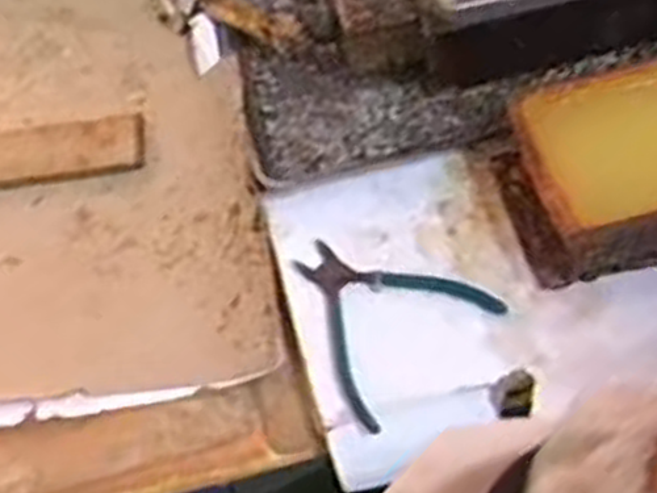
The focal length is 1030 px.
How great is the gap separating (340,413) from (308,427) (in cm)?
3.5

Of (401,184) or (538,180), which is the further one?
(401,184)

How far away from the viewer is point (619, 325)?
0.71 meters

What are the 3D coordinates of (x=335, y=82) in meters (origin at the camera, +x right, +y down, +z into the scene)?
(0.006, -0.134, 0.841)

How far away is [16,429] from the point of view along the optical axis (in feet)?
2.45

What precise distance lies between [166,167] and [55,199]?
3.54 inches

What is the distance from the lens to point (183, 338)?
30.21 inches

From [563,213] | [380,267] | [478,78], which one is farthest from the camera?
[478,78]

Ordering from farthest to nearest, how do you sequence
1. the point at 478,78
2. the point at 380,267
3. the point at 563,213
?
the point at 478,78 > the point at 380,267 > the point at 563,213

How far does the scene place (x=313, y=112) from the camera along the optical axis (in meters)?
0.83

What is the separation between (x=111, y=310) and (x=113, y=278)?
0.091ft

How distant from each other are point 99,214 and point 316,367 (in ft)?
0.76

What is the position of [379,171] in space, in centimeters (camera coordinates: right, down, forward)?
(3.9, -5.7, 78.1)

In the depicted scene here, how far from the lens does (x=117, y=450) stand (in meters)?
0.74

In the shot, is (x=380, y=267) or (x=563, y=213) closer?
(x=563, y=213)

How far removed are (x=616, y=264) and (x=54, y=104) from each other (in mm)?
489

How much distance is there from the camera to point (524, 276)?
0.73 metres

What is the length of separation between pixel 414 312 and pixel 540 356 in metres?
0.09

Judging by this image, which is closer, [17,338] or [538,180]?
[538,180]

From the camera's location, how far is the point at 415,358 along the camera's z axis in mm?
713

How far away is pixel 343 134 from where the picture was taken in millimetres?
810

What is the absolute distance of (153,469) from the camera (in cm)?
72.5

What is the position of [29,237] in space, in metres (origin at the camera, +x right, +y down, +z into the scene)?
(-0.232, -0.008, 0.829)
